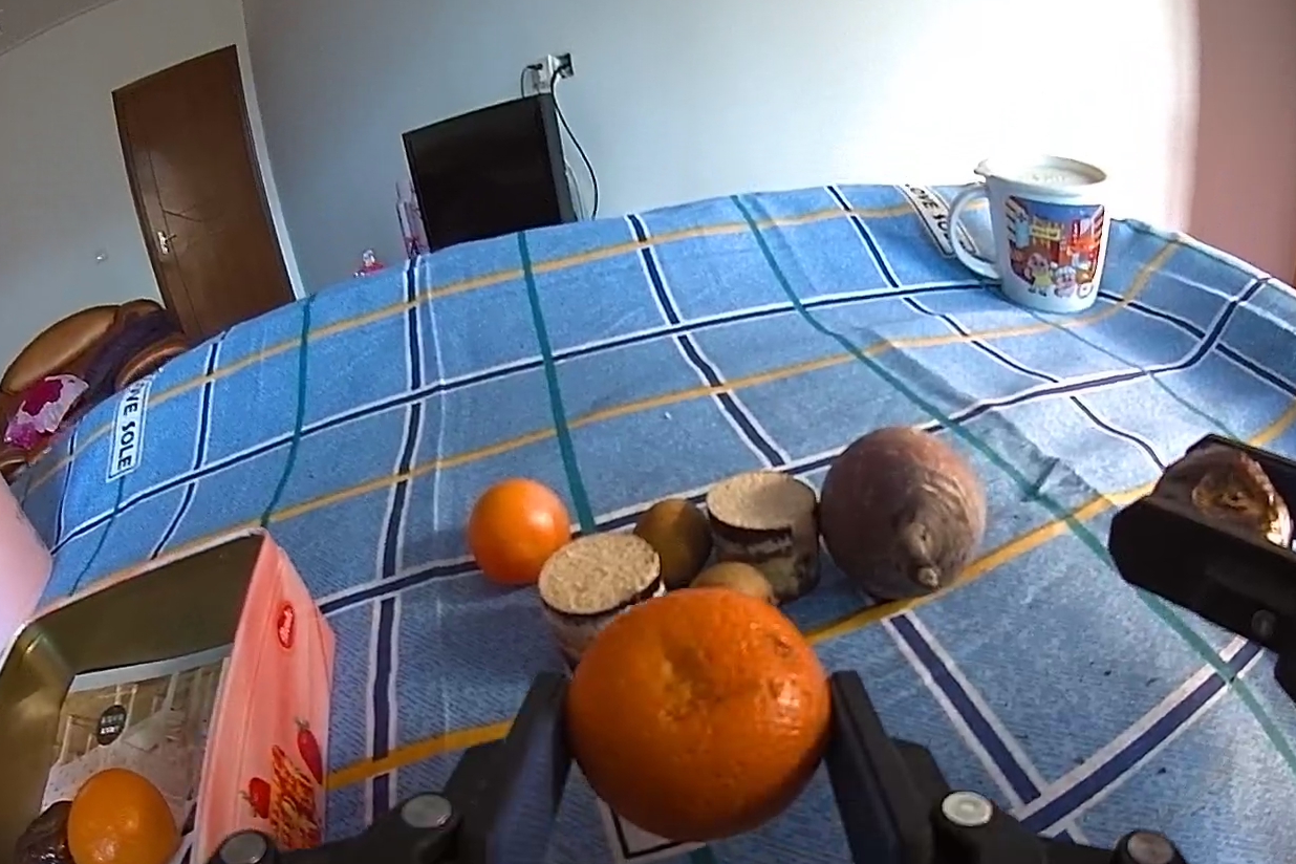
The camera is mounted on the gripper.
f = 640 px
Taking the dark brown fruit near column 903, row 505 as the reference, is the mandarin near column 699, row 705 closer or farther from the camera's point of view?
closer
Is the mandarin narrow enough to fit between gripper fingers opened all the way to 3.4 inches?
yep
Imagine someone sliding the mandarin over to the dark brown fruit near column 903, row 505. Right or left, in the image?
right
To put the dark brown fruit near column 903, row 505 at the mandarin, which way in the frame must it move? Answer with up or down.
down
Is the dark brown fruit near column 903, row 505 under 0.8 inches across?
nope
